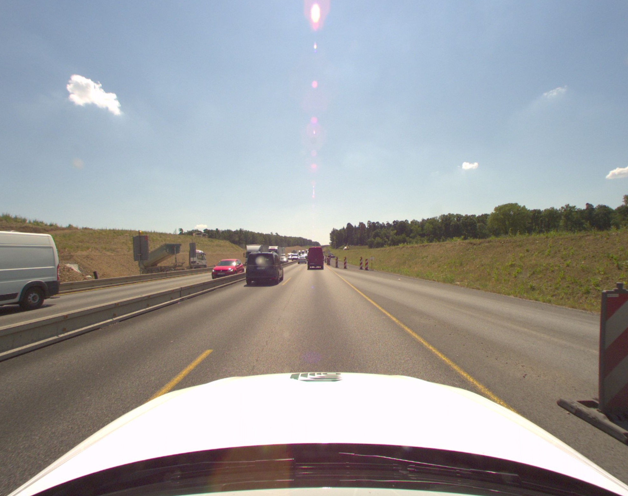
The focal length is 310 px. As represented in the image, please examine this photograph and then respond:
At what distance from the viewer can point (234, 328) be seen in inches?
259

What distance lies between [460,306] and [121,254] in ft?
232

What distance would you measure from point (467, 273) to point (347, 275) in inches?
343

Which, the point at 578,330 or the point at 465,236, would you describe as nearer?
the point at 578,330

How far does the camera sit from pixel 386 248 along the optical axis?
194 ft

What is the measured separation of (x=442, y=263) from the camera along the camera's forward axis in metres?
27.3

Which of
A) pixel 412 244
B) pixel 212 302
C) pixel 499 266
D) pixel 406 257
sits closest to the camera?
pixel 212 302

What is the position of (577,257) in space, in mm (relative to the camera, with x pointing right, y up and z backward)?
(12136, -444, -14383)

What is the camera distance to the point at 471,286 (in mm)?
14996

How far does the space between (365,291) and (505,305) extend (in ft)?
17.8

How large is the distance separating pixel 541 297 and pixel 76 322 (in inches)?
539

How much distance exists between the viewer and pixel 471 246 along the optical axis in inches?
1039

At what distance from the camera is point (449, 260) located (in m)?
26.5

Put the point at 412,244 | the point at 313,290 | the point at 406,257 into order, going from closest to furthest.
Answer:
1. the point at 313,290
2. the point at 406,257
3. the point at 412,244

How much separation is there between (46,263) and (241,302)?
6.66 m

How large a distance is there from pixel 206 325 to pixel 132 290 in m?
10.8

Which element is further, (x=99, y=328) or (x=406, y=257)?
(x=406, y=257)

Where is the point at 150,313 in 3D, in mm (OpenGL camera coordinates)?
(-4557, -1804, -8542)

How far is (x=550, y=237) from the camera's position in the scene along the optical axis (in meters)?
18.5

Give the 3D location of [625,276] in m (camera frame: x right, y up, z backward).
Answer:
(11.21, -1.02, -11.22)

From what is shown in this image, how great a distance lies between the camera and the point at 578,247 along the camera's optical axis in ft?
50.2

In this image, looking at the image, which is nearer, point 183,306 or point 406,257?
point 183,306

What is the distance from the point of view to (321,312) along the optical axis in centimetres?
830
